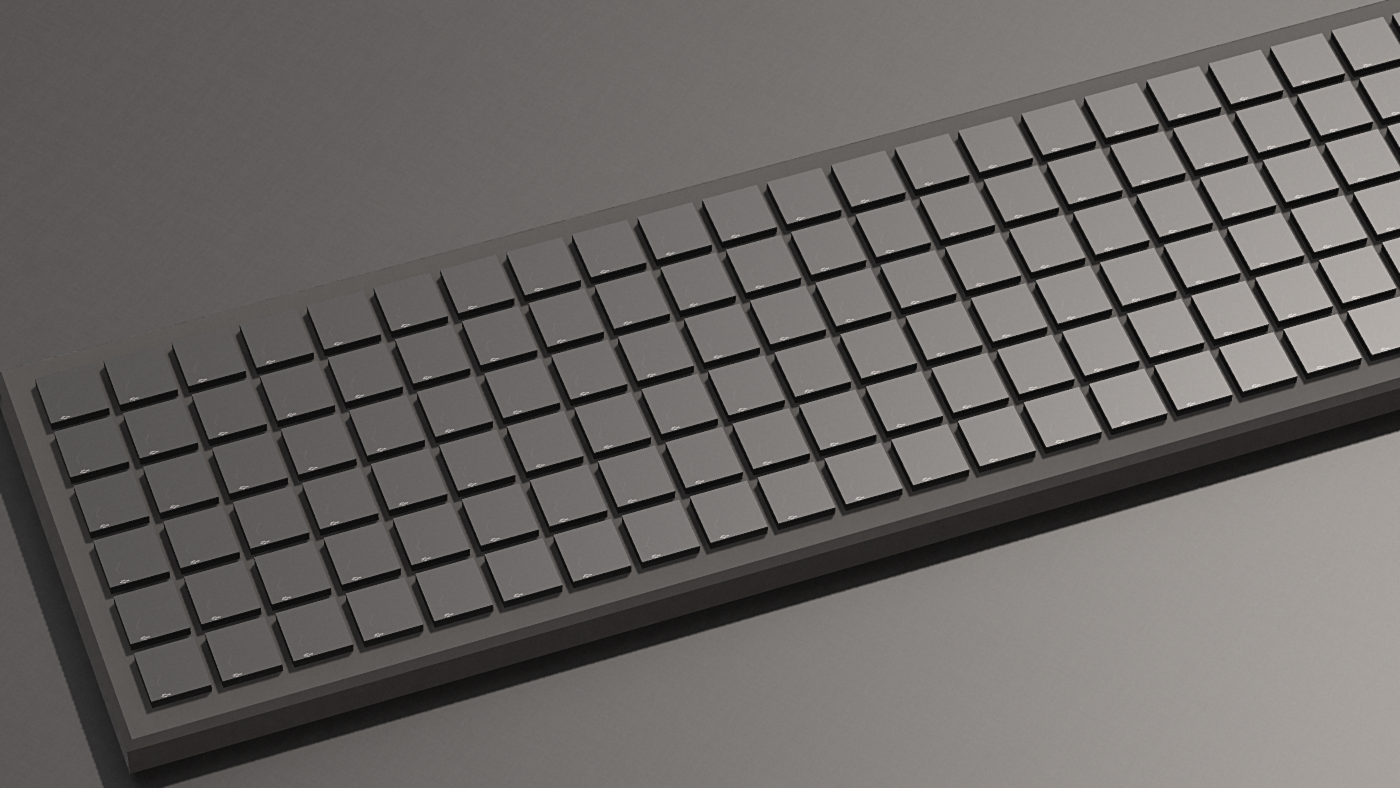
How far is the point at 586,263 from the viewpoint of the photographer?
1415 mm

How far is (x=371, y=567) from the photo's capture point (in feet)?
4.433

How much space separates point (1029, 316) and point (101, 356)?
25.1 cm

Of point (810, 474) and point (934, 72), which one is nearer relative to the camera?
point (810, 474)

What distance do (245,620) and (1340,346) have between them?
0.305m

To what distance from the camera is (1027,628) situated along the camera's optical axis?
4.472 ft

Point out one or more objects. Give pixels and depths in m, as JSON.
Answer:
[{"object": "keyboard", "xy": [722, 386], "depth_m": 1.390}]

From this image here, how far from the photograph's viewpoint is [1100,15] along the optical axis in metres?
1.497

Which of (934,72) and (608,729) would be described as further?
(934,72)

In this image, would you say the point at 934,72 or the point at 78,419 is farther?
the point at 934,72

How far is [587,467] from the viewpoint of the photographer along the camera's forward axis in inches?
54.02

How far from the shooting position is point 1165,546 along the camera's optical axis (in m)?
1.380

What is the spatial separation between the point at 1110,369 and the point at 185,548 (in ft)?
0.829

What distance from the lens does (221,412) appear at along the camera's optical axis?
1382 millimetres

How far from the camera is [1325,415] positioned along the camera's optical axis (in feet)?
4.582

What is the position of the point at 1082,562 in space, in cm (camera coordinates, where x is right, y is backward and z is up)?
(10.2, -137.7, -4.5)

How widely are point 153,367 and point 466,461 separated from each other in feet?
0.296

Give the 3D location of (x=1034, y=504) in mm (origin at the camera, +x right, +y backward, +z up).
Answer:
(89, -1380, -29)
